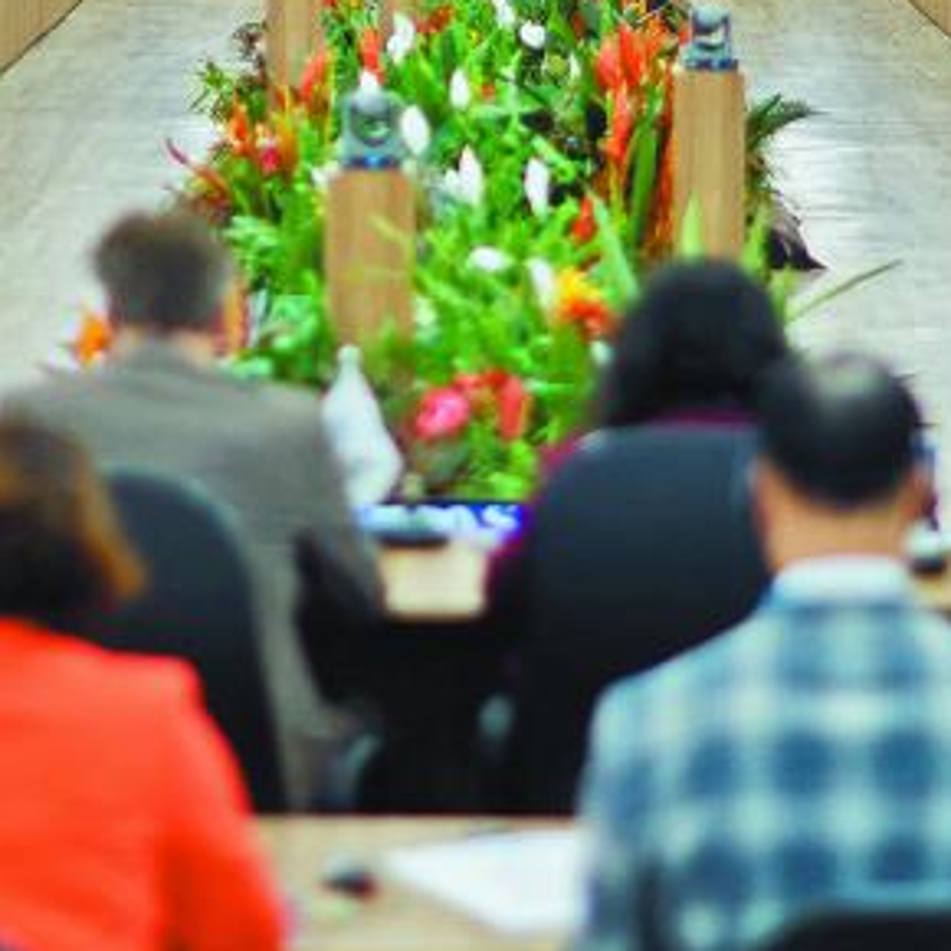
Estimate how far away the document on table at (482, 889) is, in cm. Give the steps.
Edges: (379, 870), (584, 863)
Physical size ~ 18.5 cm
Apparent size = sqrt((584 - 379)**2 + (870 - 863)**2) = 205 px
Focal length ~ 3850 px
Depth = focal length * physical size / apparent size = 3850 * 18.5 / 205 = 347.4 cm
